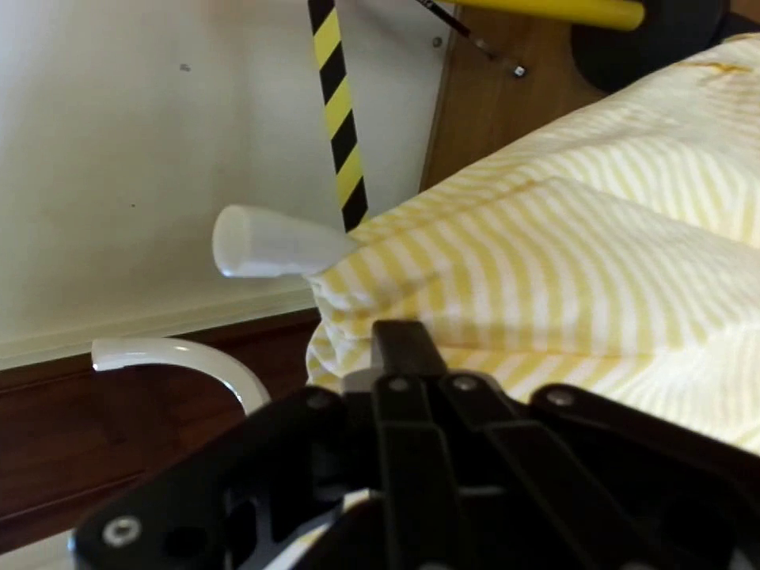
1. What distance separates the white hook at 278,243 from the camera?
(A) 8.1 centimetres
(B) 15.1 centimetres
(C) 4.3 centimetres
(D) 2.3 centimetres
B
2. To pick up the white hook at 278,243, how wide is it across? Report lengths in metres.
0.016 metres
